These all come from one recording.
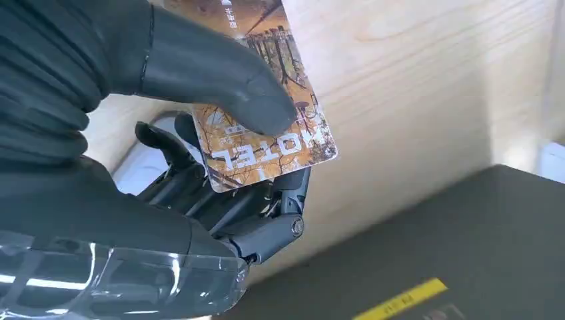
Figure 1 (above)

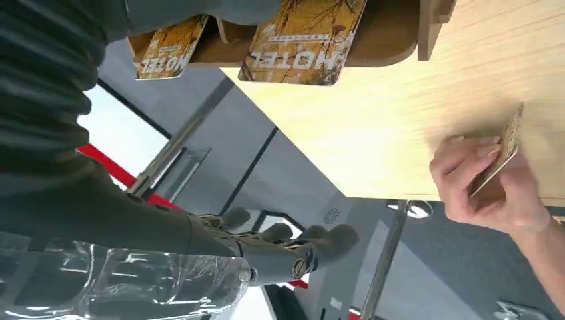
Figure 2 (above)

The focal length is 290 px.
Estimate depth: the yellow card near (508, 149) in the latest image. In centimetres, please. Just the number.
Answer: 22.4
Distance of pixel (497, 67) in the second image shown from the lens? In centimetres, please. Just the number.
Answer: 22.0
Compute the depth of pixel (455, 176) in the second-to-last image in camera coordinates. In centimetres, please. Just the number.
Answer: 30.8
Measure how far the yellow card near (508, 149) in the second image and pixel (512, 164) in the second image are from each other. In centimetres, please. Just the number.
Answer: 2.7
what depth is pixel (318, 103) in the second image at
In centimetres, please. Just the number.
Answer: 36.2
